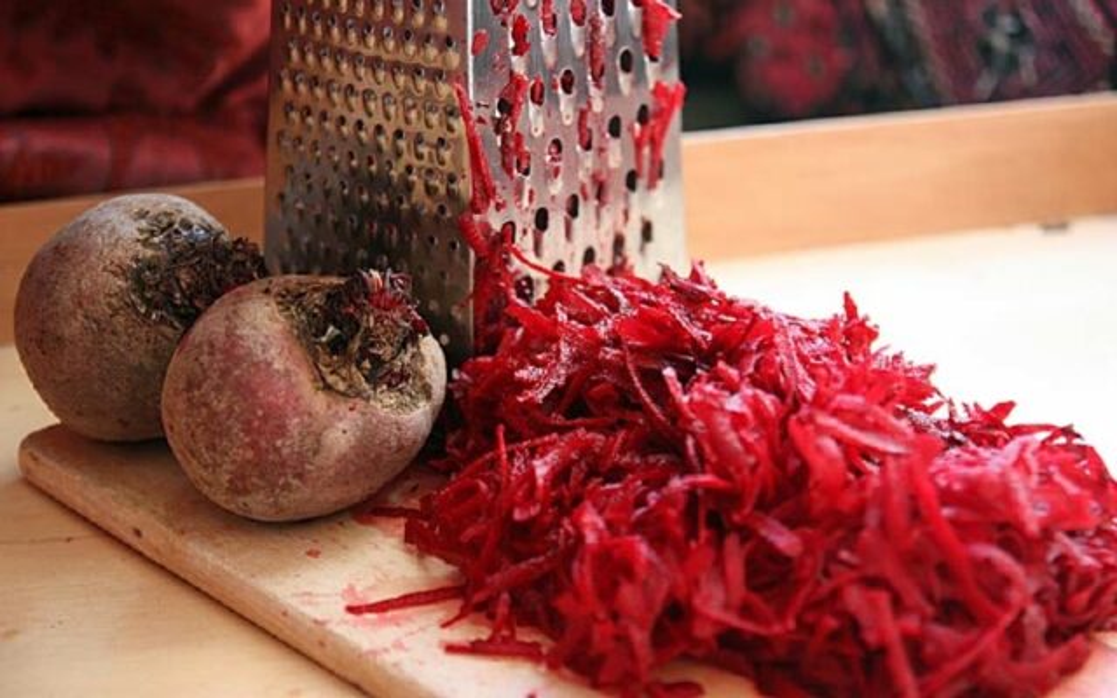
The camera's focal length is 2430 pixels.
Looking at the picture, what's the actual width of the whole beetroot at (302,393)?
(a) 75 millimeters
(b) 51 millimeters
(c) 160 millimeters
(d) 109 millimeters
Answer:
(a) 75 millimeters
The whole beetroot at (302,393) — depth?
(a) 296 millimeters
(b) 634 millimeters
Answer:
(b) 634 millimeters
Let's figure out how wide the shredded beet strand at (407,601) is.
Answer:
4 millimeters
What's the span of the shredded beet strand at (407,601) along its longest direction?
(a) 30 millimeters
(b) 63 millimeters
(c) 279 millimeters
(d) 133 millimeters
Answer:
(a) 30 millimeters
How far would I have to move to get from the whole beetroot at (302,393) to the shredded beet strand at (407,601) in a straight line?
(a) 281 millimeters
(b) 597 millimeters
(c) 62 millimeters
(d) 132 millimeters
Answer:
(c) 62 millimeters
